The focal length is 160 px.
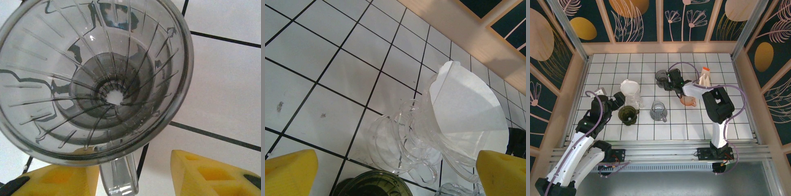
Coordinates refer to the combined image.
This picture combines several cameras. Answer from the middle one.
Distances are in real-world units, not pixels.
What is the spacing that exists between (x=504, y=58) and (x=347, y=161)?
2.136ft

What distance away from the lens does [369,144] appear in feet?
0.95

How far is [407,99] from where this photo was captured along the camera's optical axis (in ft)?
1.23

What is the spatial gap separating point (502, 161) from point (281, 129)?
0.27 meters

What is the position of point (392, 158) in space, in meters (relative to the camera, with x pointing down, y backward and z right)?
(0.110, -0.299, -0.004)

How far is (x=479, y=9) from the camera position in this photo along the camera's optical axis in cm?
49.3

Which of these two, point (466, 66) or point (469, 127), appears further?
point (466, 66)

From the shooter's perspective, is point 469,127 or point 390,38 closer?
point 469,127

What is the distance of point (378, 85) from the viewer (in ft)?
1.15

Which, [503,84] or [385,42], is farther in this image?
[503,84]

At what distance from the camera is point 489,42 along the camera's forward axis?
566 mm

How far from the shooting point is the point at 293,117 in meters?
0.25

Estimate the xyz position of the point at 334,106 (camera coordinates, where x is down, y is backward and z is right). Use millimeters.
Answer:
(14, -286, -106)

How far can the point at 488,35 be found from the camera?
54.7 centimetres

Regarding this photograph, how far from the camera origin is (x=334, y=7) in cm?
37.9

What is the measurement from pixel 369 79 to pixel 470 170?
1.047 feet

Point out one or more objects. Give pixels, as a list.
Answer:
- clear ribbed glass holder [399,143]

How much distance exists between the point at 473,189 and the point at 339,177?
0.30 m
